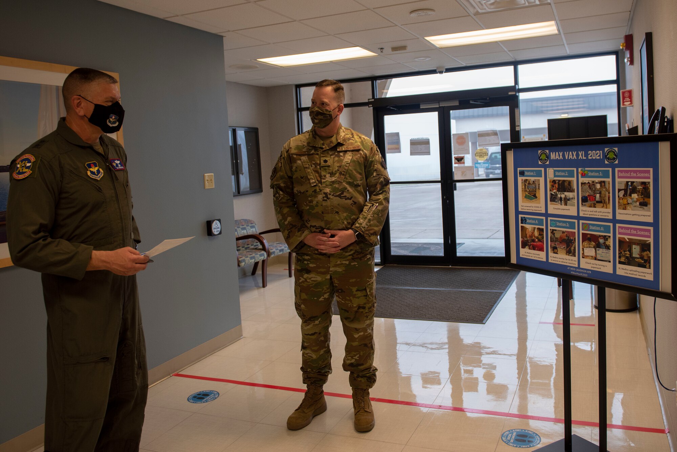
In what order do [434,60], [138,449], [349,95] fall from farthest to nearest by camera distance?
[349,95], [434,60], [138,449]

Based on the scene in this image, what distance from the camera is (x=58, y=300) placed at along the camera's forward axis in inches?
79.0

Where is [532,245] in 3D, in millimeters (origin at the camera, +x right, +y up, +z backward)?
(799, -82, -2211)

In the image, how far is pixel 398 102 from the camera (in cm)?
711

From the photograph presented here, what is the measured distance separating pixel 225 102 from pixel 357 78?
333cm

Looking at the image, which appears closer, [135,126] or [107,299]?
[107,299]

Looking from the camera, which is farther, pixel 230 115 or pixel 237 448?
pixel 230 115

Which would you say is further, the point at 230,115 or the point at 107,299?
the point at 230,115

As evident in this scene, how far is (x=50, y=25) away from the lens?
3.04 m

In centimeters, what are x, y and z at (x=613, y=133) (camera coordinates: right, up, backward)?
(346, 116, -677)

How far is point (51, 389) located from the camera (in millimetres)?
2062

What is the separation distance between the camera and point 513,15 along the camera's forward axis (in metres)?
4.54

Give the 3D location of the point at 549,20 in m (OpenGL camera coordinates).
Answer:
(1.87, 1.83, -4.77)

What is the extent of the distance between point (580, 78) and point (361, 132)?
2.91m

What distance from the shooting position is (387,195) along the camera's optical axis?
9.59 feet

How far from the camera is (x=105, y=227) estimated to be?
2.11 metres

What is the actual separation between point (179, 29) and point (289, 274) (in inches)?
147

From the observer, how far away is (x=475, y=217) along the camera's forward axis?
23.6 ft

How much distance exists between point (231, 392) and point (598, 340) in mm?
2361

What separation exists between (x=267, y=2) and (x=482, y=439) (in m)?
3.06

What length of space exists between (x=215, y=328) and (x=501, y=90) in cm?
451

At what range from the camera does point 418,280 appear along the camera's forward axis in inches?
260

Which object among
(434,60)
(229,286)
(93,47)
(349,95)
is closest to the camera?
(93,47)
